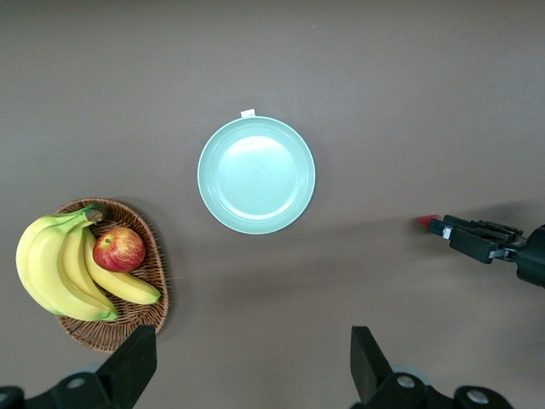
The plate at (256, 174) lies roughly 42.3 cm from the fingertips.
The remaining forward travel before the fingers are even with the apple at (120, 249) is 35.5 cm.
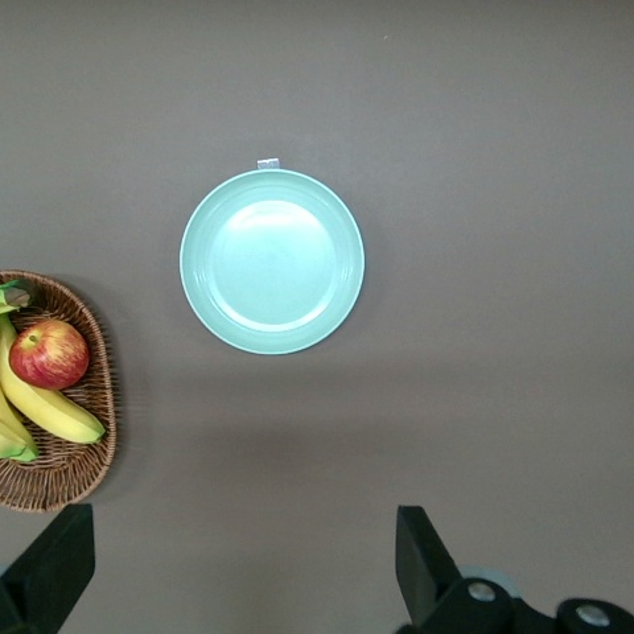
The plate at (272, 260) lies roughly 42.0 cm from the fingertips.
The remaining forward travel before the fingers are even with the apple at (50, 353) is 36.2 cm.
